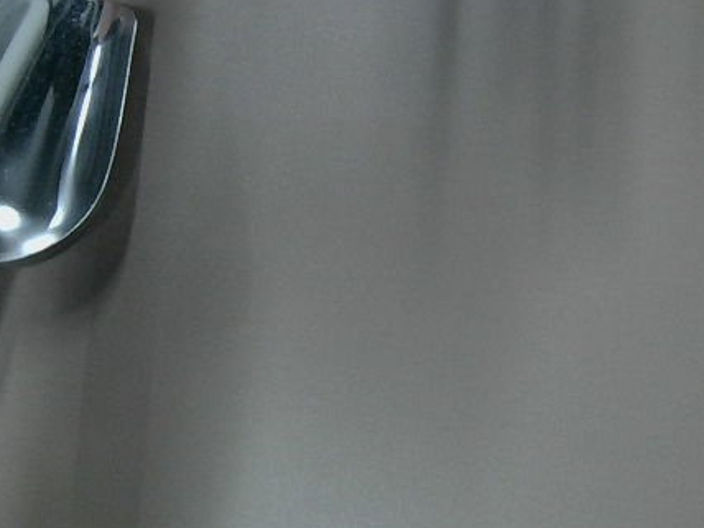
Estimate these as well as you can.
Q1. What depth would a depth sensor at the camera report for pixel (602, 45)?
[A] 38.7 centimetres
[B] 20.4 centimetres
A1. A

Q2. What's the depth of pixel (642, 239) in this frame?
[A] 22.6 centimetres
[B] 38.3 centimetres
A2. B

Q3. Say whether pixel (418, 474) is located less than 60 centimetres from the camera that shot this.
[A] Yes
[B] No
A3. A

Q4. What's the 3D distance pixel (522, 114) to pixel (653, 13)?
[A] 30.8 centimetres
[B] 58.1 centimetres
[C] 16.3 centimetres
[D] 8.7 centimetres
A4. D

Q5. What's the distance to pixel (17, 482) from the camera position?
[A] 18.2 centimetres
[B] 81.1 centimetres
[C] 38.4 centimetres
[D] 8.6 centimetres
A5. C

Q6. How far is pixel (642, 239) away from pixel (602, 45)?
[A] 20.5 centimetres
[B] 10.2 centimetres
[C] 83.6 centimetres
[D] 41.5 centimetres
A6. B

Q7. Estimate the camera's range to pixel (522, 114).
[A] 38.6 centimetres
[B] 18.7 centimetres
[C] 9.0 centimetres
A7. A

